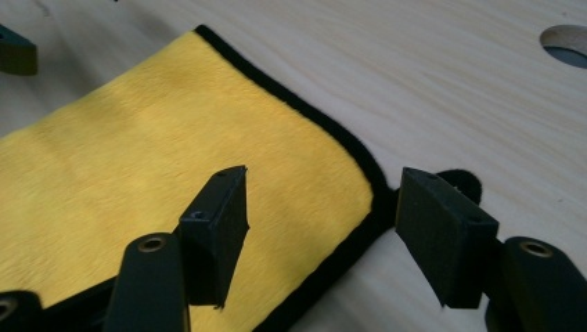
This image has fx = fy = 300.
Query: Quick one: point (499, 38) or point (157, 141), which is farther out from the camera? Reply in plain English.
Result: Point (499, 38).
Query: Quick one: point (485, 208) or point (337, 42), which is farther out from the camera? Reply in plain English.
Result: Point (337, 42).
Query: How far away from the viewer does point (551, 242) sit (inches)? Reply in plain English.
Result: It's about 5.4 inches away.
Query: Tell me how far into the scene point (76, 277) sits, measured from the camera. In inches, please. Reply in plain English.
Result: 5.5 inches from the camera.
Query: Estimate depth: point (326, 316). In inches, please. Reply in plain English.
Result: Estimated at 5.1 inches.
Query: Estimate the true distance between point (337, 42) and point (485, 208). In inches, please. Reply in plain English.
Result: Approximately 5.9 inches.
